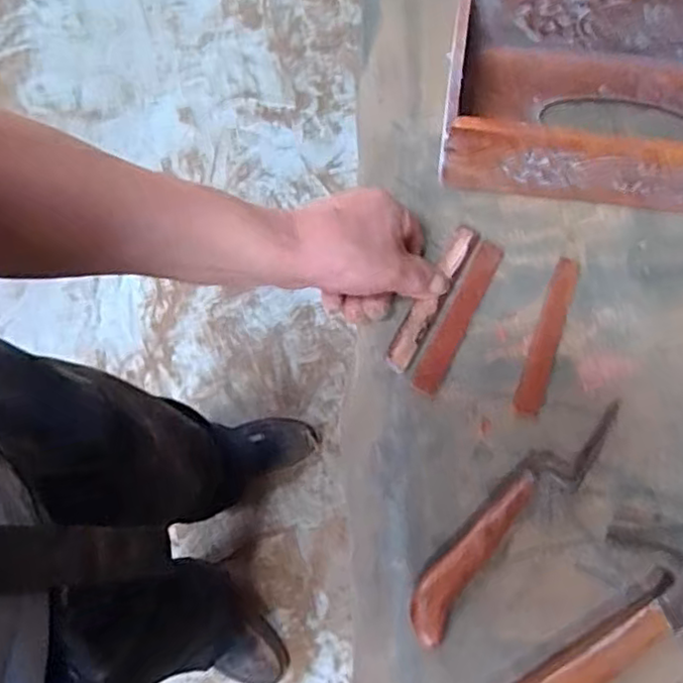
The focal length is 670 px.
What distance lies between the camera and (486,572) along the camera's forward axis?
1.468 feet

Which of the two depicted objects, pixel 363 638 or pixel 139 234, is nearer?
pixel 139 234

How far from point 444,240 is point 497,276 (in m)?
0.047

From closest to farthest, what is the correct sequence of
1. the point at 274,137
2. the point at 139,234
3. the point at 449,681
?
the point at 139,234, the point at 449,681, the point at 274,137

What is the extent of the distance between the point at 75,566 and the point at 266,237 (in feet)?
0.700

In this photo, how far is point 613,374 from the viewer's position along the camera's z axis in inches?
18.13

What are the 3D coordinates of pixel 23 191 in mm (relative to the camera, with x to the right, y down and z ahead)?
(-153, -74, 334)

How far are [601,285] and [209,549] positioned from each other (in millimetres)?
971

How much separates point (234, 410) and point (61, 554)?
91.7 centimetres

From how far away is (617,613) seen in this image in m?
0.433

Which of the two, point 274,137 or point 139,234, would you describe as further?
point 274,137

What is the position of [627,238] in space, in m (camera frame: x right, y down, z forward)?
(0.210, -0.076, 0.476)

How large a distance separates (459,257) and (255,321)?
2.849 ft

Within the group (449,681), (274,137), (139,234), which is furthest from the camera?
(274,137)

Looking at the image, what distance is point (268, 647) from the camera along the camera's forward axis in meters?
1.202

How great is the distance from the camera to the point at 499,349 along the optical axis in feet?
1.540

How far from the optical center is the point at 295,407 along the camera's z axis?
127.5 cm

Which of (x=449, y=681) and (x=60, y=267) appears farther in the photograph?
(x=449, y=681)

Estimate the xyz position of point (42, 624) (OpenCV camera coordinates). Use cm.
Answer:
(-15.5, 14.8, 37.3)

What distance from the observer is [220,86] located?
141.5 centimetres

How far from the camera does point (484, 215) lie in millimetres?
486

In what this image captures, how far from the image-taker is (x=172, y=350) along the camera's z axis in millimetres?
1319

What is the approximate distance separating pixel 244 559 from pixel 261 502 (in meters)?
0.101
